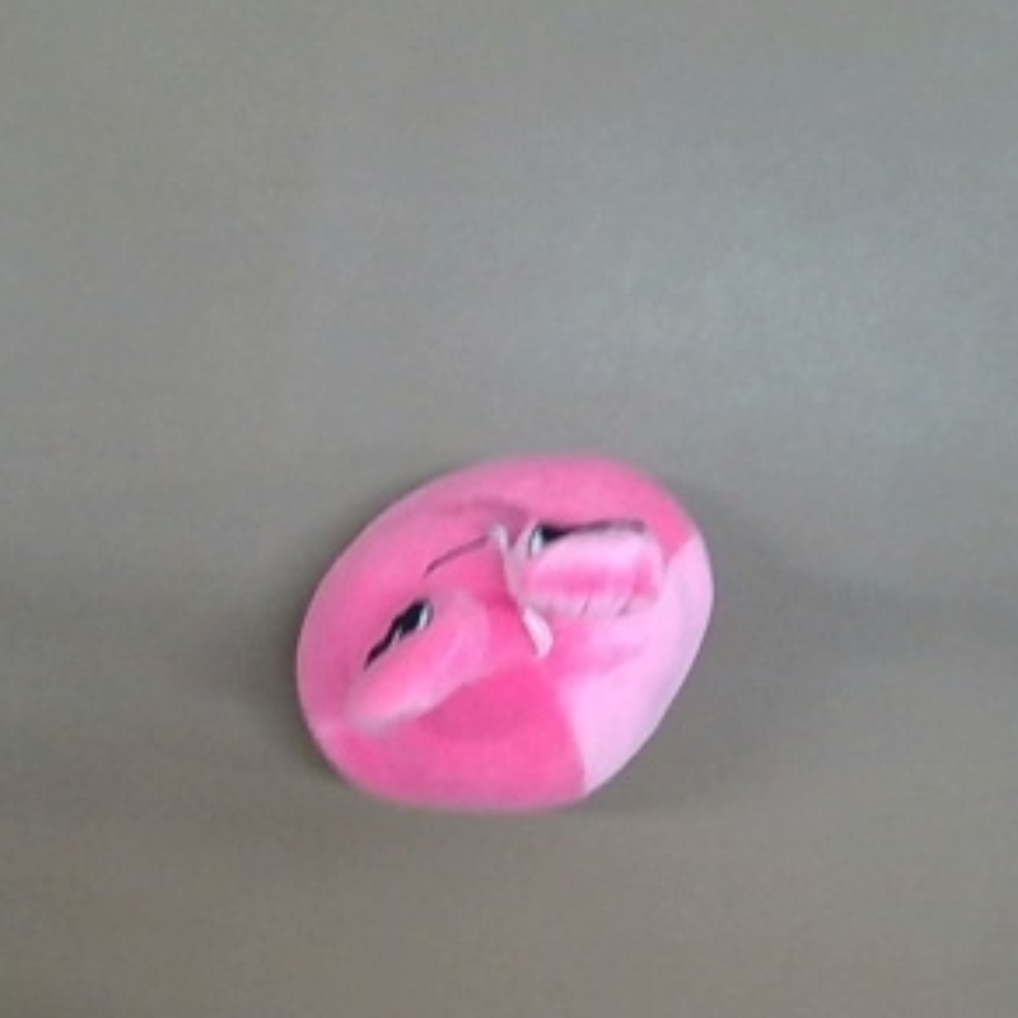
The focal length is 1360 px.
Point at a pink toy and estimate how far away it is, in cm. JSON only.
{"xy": [498, 645], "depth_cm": 52.1}
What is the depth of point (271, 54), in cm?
63.0
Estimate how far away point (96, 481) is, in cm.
65.9
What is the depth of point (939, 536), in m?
0.670
